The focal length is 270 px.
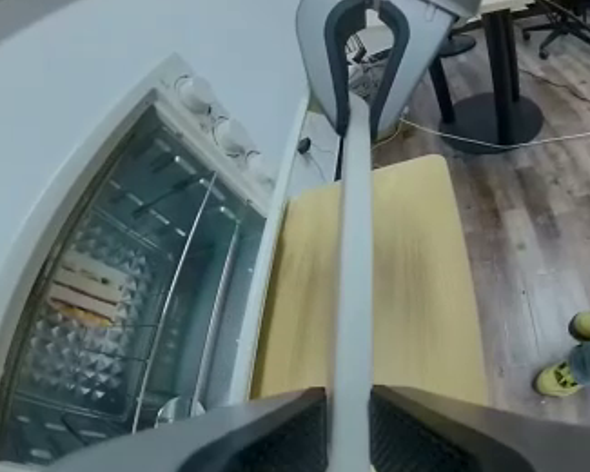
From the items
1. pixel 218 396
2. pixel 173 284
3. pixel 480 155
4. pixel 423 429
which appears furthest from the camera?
pixel 480 155

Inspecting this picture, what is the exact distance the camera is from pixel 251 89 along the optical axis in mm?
1039

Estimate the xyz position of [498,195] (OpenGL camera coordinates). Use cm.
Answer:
(86.1, 19.2, -98.0)

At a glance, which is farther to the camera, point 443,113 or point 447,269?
point 443,113

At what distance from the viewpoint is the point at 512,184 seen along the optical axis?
3.159 ft

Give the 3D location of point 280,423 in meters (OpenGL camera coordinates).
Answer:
(-0.006, -0.058, -0.074)

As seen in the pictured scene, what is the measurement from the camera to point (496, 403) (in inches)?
23.91

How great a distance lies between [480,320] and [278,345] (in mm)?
808

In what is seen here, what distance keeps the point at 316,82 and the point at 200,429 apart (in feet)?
0.644

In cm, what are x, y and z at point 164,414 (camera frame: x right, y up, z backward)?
(-14.7, -18.8, -25.3)

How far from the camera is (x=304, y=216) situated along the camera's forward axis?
42.7 centimetres

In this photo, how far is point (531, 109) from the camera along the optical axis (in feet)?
3.560

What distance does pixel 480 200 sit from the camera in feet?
3.347

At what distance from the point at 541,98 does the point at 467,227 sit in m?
1.016

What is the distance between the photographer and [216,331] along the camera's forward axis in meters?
0.339

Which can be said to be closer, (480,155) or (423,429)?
(423,429)

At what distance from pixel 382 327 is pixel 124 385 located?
401 mm

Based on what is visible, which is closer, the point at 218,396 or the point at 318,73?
the point at 318,73

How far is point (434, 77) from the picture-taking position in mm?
1213

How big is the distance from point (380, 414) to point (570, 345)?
38.06 inches

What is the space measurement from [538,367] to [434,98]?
1.645 meters

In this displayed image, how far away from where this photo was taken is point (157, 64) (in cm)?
25.8

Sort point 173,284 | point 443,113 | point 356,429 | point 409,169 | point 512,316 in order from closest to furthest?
1. point 356,429
2. point 409,169
3. point 173,284
4. point 512,316
5. point 443,113
